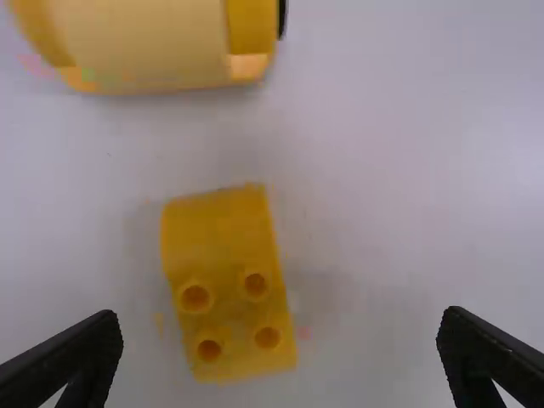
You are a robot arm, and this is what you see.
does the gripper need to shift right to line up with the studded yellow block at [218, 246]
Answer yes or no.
No
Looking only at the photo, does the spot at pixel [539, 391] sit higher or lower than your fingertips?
Lower
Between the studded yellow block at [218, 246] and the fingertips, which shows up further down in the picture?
The fingertips
